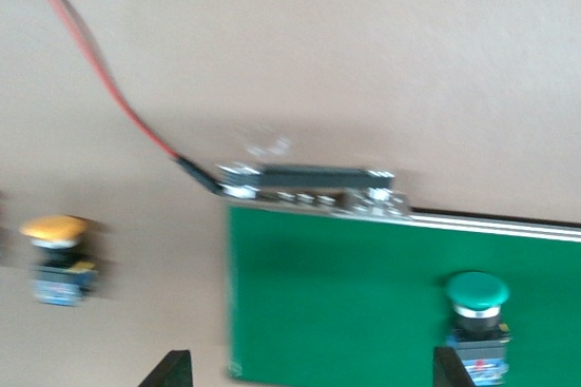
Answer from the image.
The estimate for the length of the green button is 4.3 centimetres.
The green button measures 2.6 centimetres across.
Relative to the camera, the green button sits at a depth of 28.5 centimetres.
